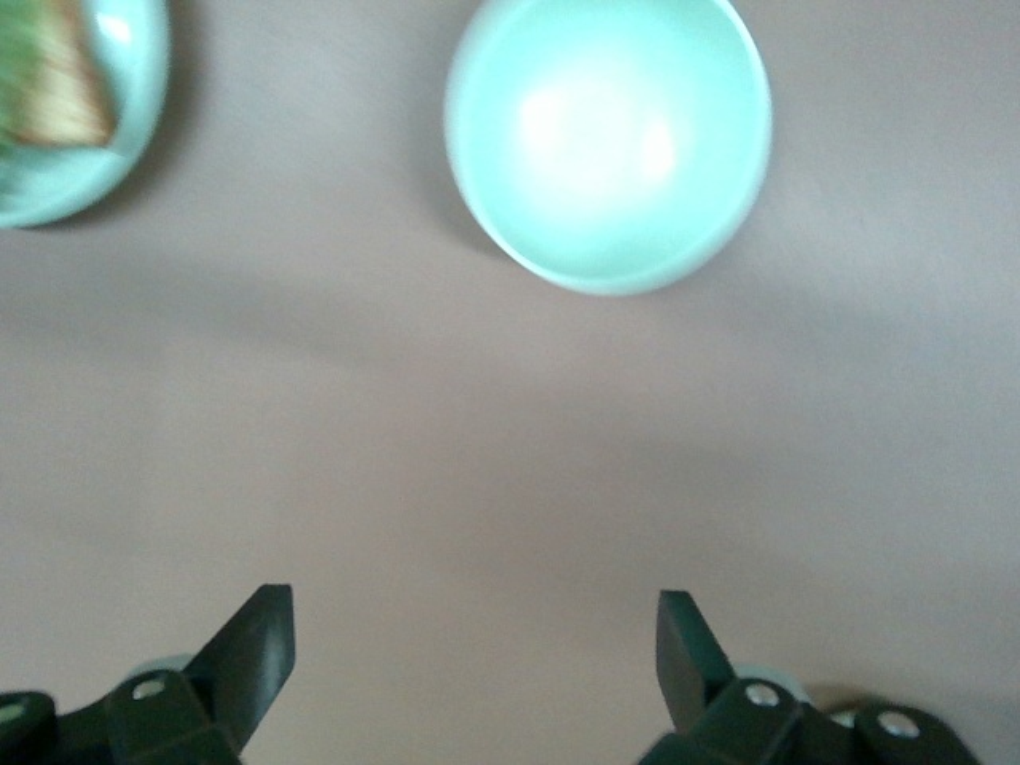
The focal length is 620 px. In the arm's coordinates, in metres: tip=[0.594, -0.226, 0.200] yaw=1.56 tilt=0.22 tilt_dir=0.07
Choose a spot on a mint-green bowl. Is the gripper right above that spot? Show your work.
Mint-green bowl: at (611, 120)
Going straight down, the gripper lands at: (489, 390)
Offset right in the picture ≈ 0.065 m
Offset up in the picture ≈ 0.143 m
Picture right, in the arm's axes = (cos(yaw), sin(yaw)) = (cos(1.56), sin(1.56)) = (0.011, 1.000)
Picture up, in the arm's axes = (-sin(yaw), cos(yaw)) = (-1.000, 0.011)
Move = offset right × picture right + offset up × picture up = 0.065 × (0.011, 1.000) + 0.143 × (-1.000, 0.011) = (-0.142, 0.067) m
Goal = tip + move = (0.594, -0.226) + (-0.142, 0.067) = (0.452, -0.159) m
Distance to move = √((-0.142)² + 0.067²) = 0.157 m
Lined up (within 0.02 m)? 0.157 ≥ 0.02, so no
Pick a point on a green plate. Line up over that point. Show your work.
Green plate: at (51, 184)
Going straight down, the gripper lands at: (489, 390)
Offset right in the picture ≈ -0.215 m
Offset up in the picture ≈ 0.120 m
Picture right, in the arm's axes = (cos(yaw), sin(yaw)) = (cos(1.56), sin(1.56)) = (0.011, 1.000)
Picture up, in the arm's axes = (-sin(yaw), cos(yaw)) = (-1.000, 0.011)
Move = offset right × picture right + offset up × picture up = -0.215 × (0.011, 1.000) + 0.120 × (-1.000, 0.011) = (-0.122, -0.214) m
Goal = tip + move = (0.594, -0.226) + (-0.122, -0.214) = (0.472, -0.440) m
Distance to move = √((-0.122)² + (-0.214)²) = 0.246 m
Lined up already (within 0.02 m)? 0.246 ≥ 0.02, so no
